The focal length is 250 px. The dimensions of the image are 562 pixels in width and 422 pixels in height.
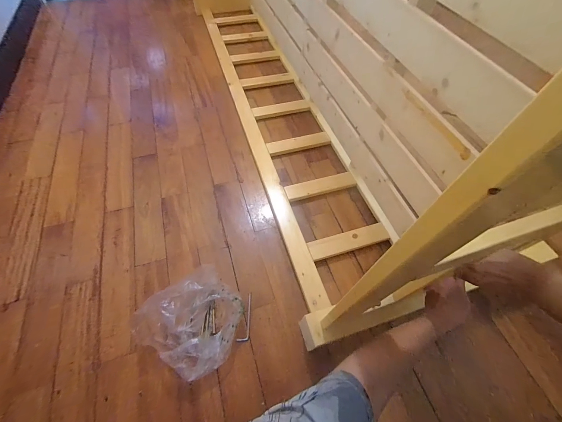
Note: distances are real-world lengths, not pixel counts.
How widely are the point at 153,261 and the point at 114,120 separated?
68.1cm

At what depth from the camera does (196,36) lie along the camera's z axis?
1.381m

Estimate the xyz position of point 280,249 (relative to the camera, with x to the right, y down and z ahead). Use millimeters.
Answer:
(-2, 115, 767)

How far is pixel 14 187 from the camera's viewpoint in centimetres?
81.8

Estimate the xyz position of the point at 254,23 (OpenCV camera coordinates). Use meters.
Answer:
(-0.152, -1.072, 1.454)

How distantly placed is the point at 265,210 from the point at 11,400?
2.395 feet

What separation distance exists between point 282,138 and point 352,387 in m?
0.860

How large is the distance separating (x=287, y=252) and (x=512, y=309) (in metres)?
0.613

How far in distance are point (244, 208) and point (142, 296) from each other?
378 mm

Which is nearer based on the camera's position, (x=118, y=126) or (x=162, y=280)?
(x=162, y=280)

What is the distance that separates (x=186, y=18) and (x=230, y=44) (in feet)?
1.273

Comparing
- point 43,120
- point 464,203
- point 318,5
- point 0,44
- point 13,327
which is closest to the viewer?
point 464,203

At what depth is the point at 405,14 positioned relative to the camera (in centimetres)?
54.0

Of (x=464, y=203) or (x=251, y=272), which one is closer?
(x=464, y=203)

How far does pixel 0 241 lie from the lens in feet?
2.462

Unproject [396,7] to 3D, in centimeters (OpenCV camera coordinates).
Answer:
(25.2, -44.3, 55.5)

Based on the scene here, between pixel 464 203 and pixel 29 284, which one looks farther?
pixel 29 284

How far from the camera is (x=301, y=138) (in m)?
1.004

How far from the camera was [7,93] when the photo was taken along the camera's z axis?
3.497 feet

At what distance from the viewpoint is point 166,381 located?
22.75 inches

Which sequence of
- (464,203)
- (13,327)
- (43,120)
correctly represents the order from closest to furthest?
(464,203) < (13,327) < (43,120)

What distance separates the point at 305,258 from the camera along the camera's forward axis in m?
0.731

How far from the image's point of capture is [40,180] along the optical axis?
856 mm
